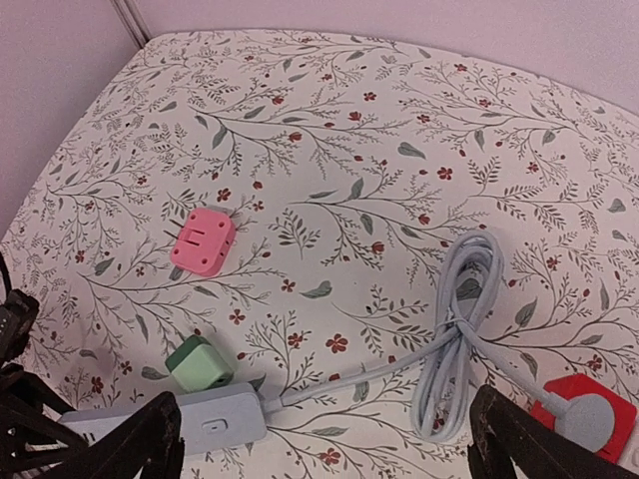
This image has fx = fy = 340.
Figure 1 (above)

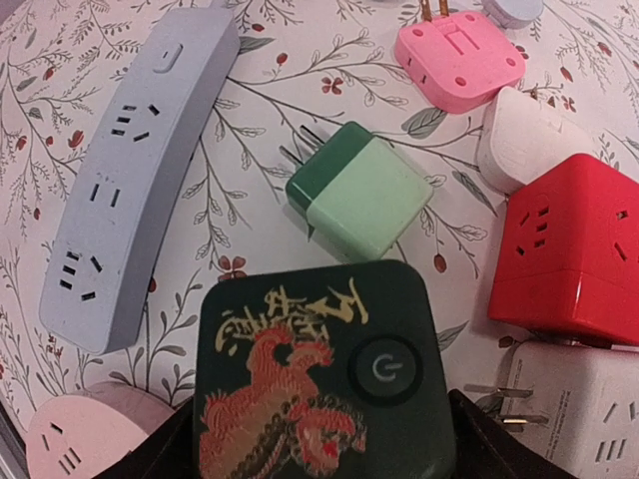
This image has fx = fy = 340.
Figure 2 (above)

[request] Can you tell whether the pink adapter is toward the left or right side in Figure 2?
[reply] Right
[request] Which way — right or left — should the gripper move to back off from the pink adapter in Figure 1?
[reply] Right
